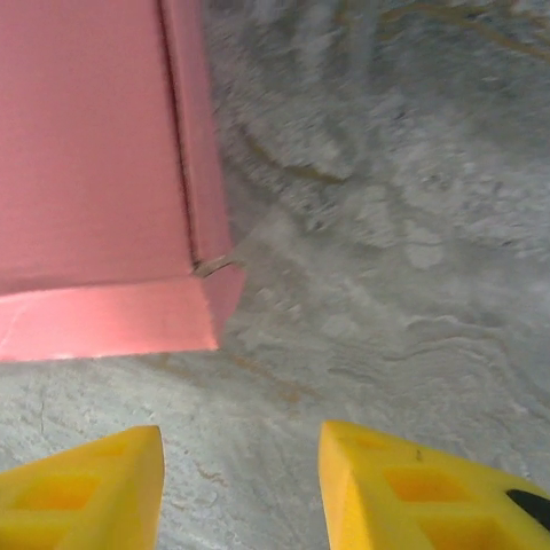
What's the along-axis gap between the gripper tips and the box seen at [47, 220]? 2.7 inches
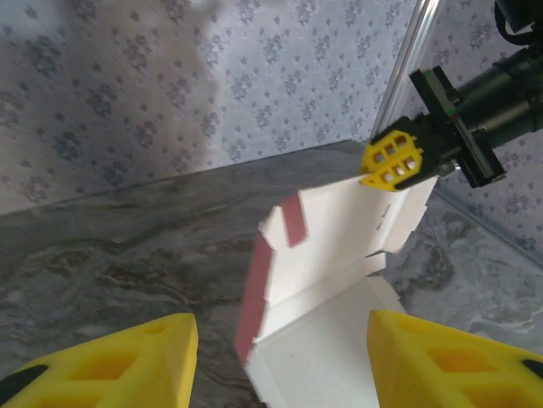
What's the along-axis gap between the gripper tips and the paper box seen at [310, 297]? 8.6 inches
